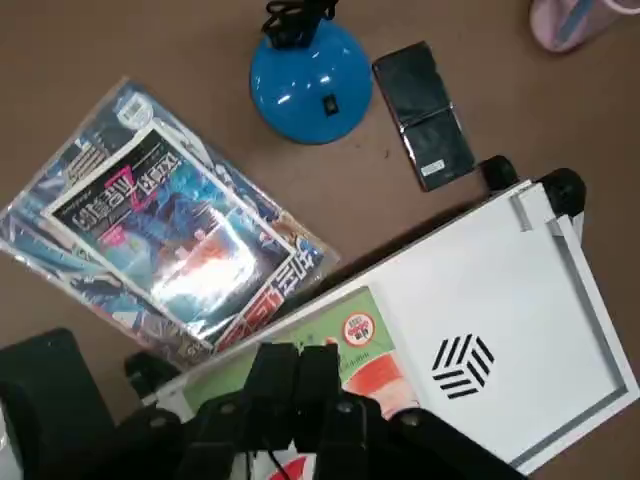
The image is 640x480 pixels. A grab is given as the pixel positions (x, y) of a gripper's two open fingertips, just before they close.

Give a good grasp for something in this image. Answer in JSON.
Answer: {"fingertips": [[312, 114], [341, 104]]}

